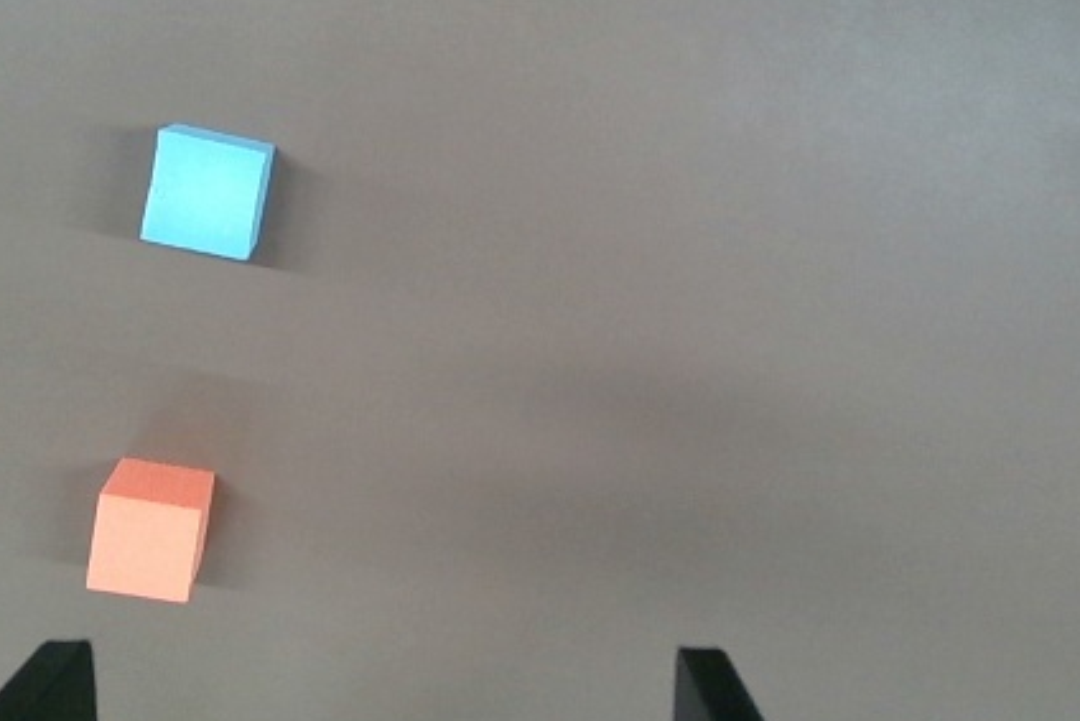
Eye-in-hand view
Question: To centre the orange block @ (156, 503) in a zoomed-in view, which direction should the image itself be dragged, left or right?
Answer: right

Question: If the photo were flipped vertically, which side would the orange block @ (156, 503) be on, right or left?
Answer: left

